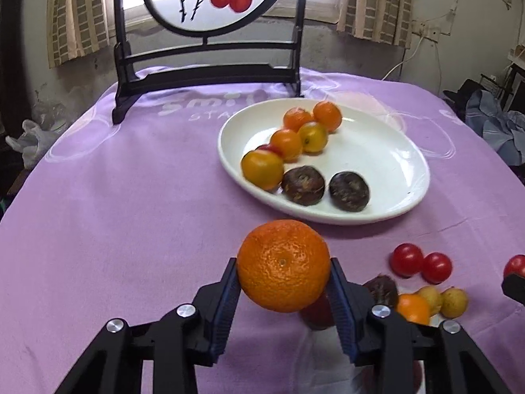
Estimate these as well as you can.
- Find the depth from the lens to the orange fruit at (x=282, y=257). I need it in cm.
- Roughly 10.2 cm.
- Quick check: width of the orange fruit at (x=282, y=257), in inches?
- The orange fruit at (x=282, y=257): about 1.7 in.
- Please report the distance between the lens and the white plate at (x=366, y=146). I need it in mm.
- It's 327 mm away.
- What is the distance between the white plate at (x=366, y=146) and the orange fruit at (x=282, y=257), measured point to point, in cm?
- Just about 27.6 cm.
